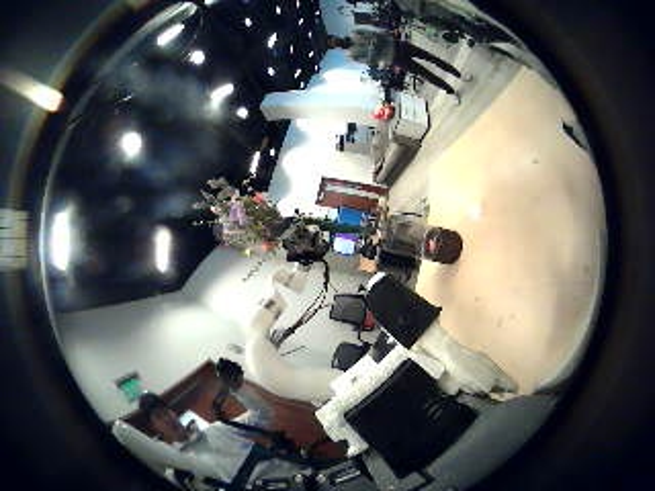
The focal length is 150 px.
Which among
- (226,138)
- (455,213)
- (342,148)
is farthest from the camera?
(342,148)

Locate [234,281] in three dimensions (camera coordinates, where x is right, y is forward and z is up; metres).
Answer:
(-1.464, 2.297, -0.649)

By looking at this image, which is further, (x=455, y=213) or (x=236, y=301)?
(x=236, y=301)

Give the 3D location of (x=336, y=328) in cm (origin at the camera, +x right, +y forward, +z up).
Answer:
(19.1, 199.5, -121.3)

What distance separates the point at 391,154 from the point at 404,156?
0.257m

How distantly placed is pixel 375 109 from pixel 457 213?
3523 mm

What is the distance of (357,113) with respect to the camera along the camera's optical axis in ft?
9.247

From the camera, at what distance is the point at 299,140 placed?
4.307 meters

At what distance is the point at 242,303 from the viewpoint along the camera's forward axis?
2.010m

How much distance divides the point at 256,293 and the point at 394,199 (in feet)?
11.544

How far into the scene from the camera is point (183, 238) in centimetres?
211.5

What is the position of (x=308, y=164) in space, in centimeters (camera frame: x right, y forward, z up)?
(-44.4, 427.3, 229.0)

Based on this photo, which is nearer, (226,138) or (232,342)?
(232,342)

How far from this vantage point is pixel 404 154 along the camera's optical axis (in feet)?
8.612

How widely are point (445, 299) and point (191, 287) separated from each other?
312.4 centimetres

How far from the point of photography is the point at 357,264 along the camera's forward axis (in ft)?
9.322

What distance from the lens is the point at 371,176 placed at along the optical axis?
4.210 meters

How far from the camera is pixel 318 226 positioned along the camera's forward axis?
1.613 ft

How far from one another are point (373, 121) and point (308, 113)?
5.311 ft

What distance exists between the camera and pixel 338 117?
3.078m

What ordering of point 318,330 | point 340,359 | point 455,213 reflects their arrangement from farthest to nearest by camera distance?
point 318,330 > point 340,359 > point 455,213

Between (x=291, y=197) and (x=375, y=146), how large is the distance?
2626mm

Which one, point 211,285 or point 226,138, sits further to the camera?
point 226,138
